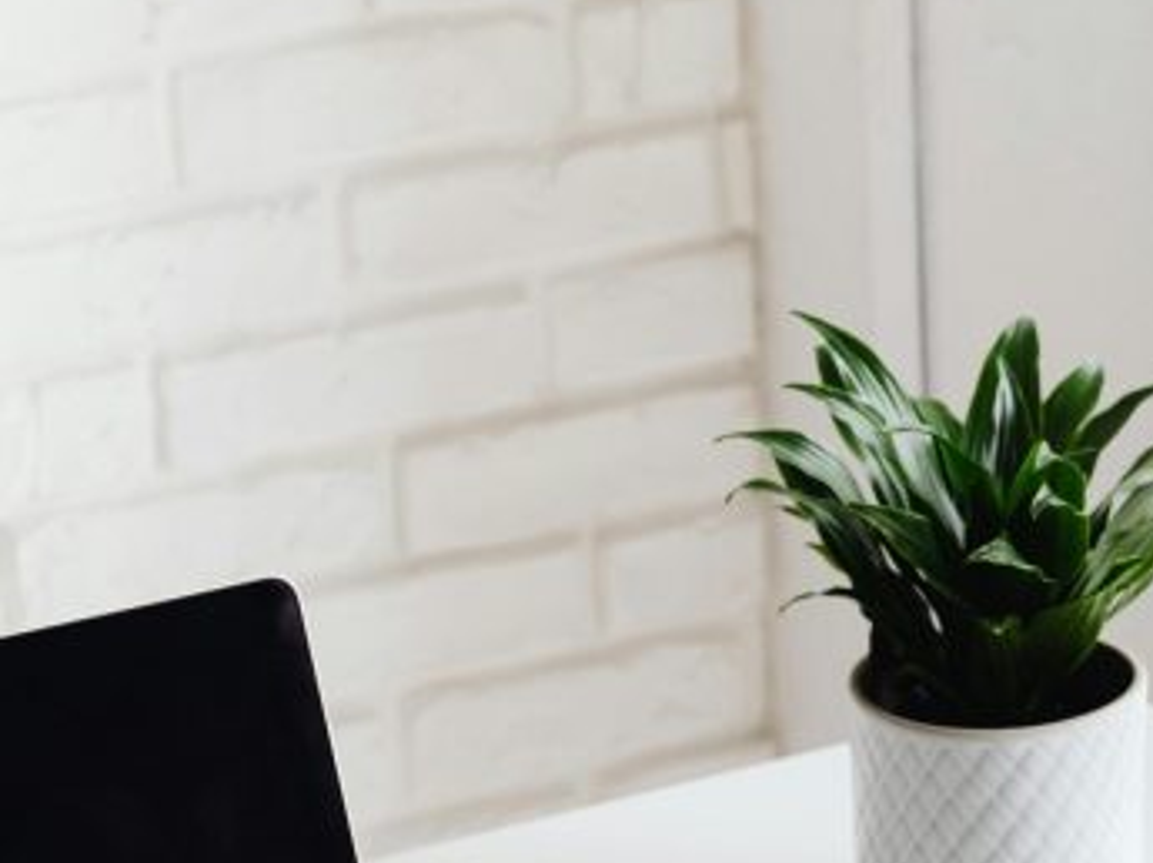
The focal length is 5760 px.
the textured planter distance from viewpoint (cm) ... 213
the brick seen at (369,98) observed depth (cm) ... 286
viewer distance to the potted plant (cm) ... 212
